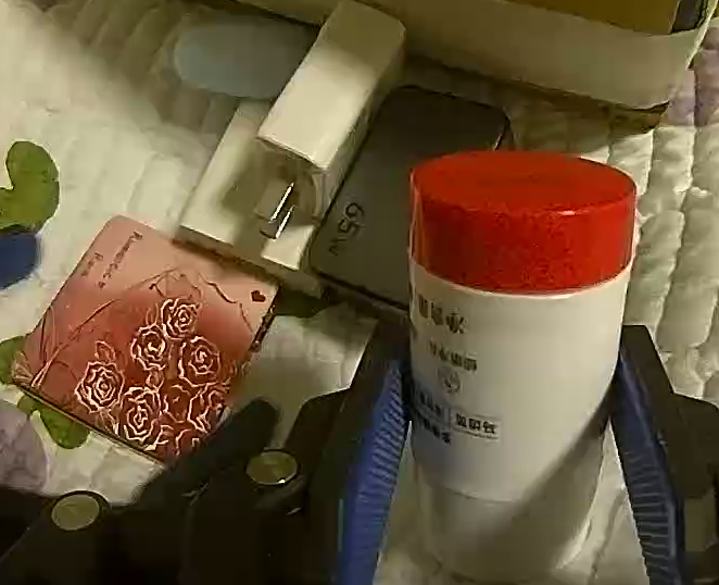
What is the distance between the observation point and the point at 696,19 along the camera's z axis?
13.8cm

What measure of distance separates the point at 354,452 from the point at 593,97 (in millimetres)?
148

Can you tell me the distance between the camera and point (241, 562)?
0.225 ft

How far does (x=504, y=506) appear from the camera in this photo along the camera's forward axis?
0.107 meters

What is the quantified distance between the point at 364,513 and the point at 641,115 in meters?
0.169

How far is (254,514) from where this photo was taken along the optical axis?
7.6cm

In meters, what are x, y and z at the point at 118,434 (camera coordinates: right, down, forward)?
(-0.073, 0.044, 0.191)

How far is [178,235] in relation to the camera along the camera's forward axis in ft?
0.752

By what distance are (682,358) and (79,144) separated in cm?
21.5

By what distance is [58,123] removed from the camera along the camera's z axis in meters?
0.237

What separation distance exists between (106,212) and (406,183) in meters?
0.112

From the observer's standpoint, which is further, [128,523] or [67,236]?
[67,236]

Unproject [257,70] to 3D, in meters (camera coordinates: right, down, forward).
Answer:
(-0.037, -0.074, 0.220)

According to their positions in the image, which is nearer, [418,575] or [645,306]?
[418,575]

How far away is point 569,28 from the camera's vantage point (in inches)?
6.21

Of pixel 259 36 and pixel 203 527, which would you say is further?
pixel 259 36

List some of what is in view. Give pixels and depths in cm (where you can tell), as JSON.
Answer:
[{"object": "power bank", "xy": [393, 210]}, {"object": "white bottle", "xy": [512, 363], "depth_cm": 9.4}]

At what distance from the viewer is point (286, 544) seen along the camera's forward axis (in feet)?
0.248
